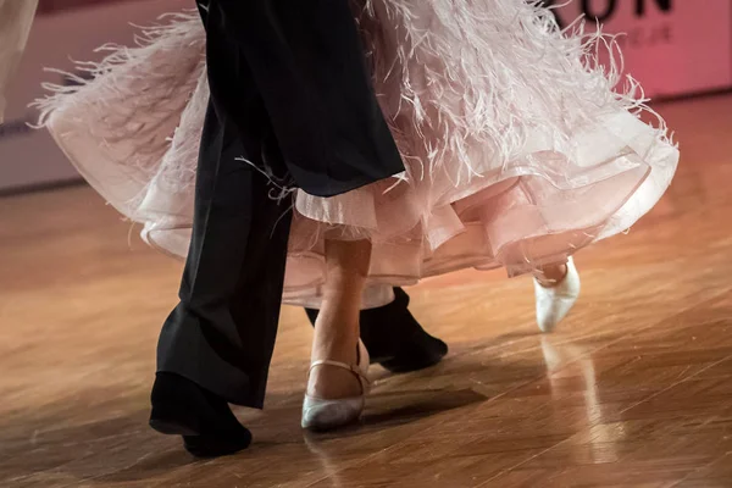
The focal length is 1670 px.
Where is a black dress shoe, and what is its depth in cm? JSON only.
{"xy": [397, 337], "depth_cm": 301.1}
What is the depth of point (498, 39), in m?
2.73
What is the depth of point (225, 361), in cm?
256.9
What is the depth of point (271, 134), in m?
2.57
